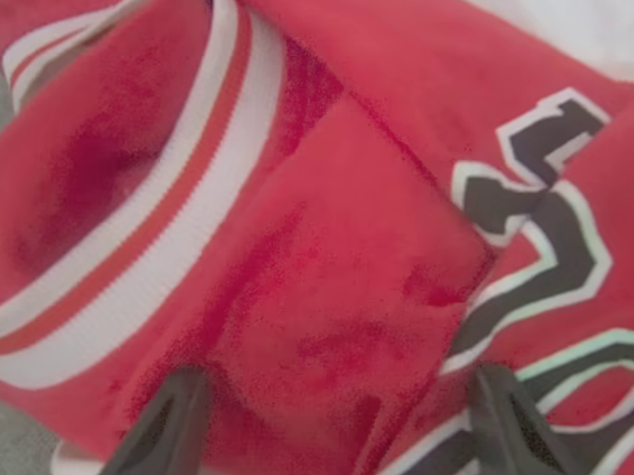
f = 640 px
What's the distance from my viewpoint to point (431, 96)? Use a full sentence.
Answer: The range from the camera to point (431, 96) is 10.8 centimetres.
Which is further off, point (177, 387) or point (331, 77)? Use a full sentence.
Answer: Between point (177, 387) and point (331, 77), the one lying at greater depth is point (331, 77).
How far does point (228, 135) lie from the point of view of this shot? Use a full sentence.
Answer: The camera is separated from point (228, 135) by 11.0 centimetres.
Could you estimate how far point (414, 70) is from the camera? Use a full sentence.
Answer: Point (414, 70) has a depth from the camera of 10.8 centimetres.
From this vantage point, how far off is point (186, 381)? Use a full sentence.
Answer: Point (186, 381) lies at roughly 9.7 centimetres from the camera.
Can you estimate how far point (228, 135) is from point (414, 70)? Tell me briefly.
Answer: Straight-line distance, point (414, 70) to point (228, 135): 3.3 centimetres.
